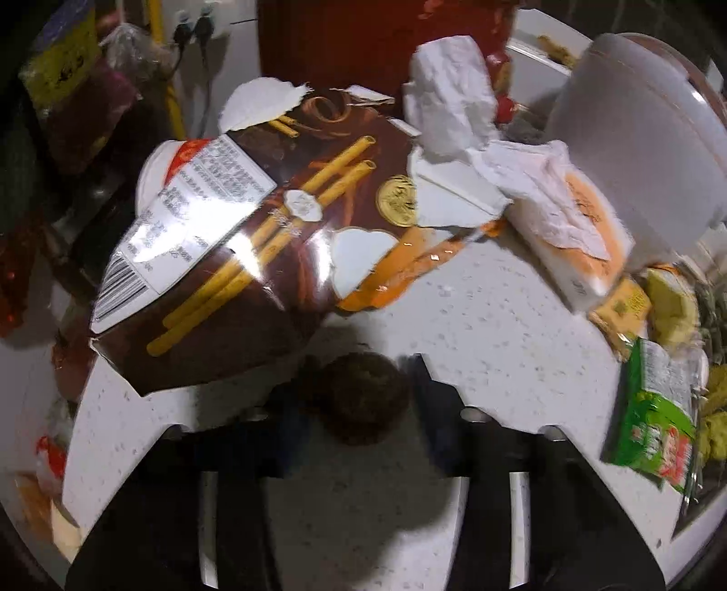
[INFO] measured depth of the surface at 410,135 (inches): 4.3
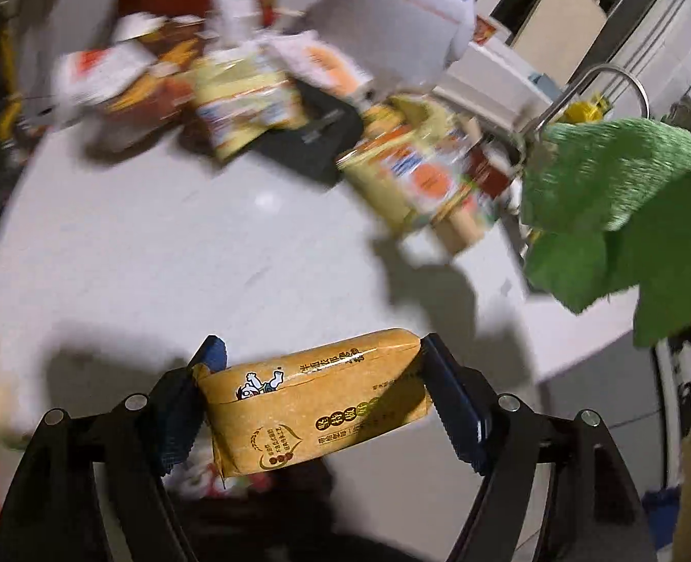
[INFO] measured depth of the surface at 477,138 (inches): 19.8
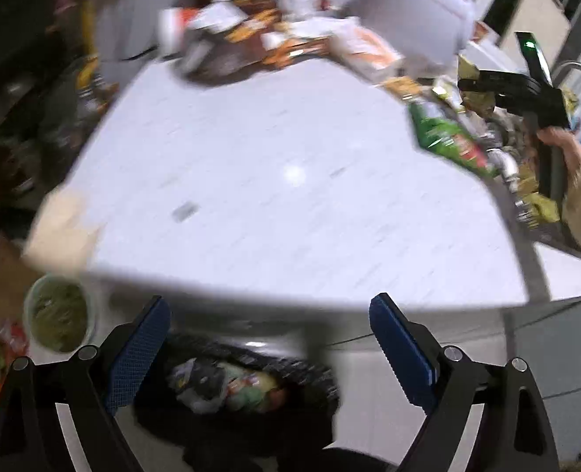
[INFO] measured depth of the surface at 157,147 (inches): 6.9
